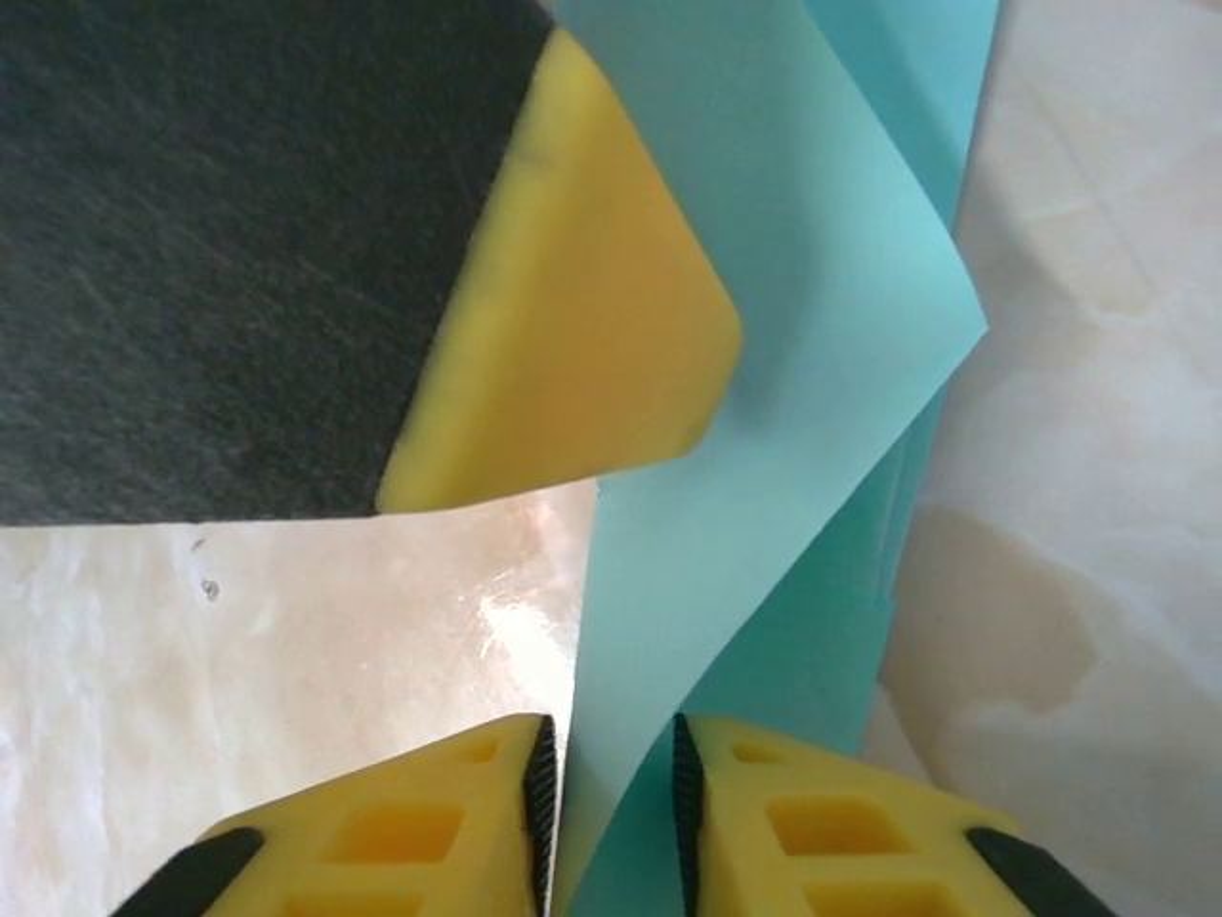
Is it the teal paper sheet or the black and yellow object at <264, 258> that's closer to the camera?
black and yellow object
